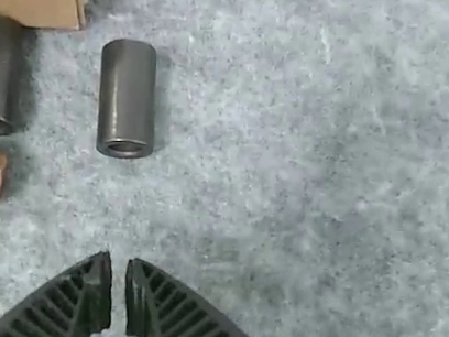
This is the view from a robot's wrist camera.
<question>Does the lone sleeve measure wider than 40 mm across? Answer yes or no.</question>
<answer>No</answer>
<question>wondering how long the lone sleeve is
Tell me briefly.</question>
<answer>My estimate is 38 mm.</answer>
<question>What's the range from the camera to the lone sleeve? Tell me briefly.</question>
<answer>Roughly 156 mm from the viewpoint.</answer>
